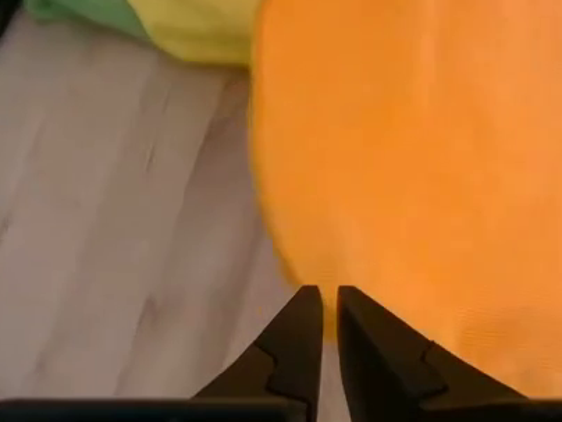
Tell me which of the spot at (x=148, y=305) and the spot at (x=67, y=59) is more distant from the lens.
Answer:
the spot at (x=67, y=59)
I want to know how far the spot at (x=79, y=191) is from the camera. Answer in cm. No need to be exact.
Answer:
about 26 cm
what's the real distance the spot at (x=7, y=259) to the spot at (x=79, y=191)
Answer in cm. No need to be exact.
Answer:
about 5 cm
